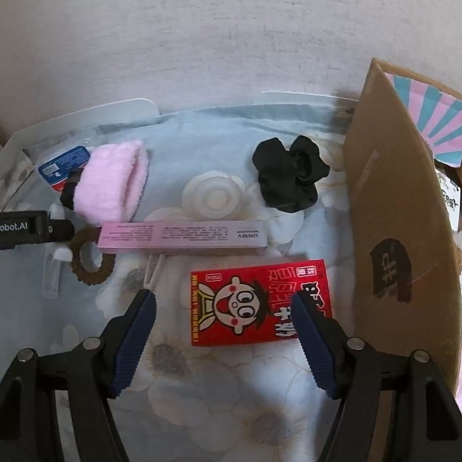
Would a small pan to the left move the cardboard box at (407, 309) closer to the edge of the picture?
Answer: Yes.
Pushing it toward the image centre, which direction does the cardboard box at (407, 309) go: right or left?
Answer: Left.
